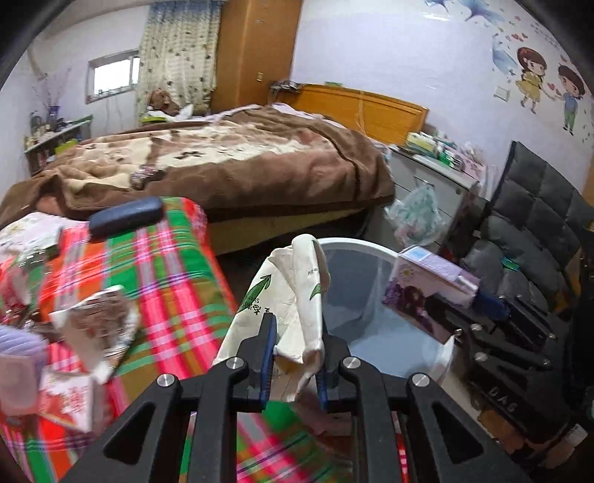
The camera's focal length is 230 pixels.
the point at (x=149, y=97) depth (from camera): 153 centimeters
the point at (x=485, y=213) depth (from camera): 60 centimeters
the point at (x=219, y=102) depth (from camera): 185 centimeters
